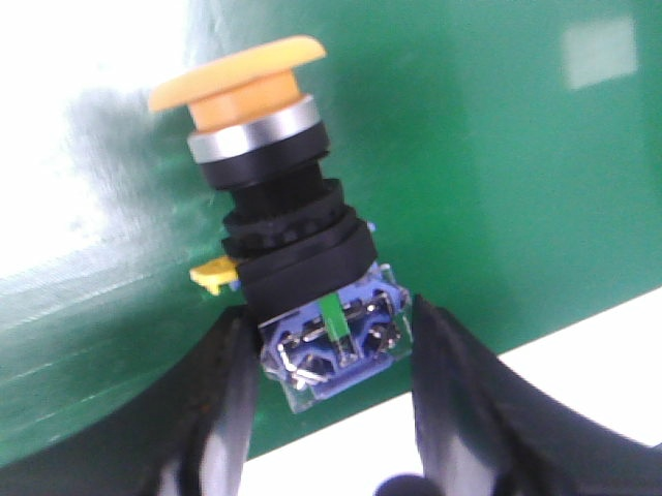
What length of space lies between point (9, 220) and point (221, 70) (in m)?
0.09

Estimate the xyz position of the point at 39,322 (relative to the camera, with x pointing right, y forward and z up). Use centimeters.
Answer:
(-8.9, 15.6, -3.0)

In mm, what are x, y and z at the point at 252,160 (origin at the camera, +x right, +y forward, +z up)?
(-16, 104, 13)

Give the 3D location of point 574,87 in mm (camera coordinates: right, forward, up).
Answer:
(86, 182, 49)

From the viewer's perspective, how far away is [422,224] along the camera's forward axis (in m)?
0.17

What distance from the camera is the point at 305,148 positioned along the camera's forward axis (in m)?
0.11

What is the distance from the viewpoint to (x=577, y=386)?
283 millimetres

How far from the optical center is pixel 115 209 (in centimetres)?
15.4

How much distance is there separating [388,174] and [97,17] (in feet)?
0.32

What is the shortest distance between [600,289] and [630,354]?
0.407 feet

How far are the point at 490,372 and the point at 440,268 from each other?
93 millimetres

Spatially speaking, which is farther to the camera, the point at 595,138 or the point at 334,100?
the point at 595,138

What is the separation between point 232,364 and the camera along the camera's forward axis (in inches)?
3.71

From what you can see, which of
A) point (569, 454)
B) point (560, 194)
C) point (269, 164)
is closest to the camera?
point (569, 454)

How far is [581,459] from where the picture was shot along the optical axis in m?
0.06

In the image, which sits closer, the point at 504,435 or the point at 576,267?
the point at 504,435

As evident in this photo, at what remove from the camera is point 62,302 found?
156 millimetres

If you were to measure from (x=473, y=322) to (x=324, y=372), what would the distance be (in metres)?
0.08

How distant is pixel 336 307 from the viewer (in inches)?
4.68

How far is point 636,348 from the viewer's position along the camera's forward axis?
11.39 inches

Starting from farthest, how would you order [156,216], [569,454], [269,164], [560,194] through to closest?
[560,194]
[156,216]
[269,164]
[569,454]

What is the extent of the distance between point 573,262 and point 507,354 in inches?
1.67

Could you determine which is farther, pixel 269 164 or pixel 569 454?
pixel 269 164
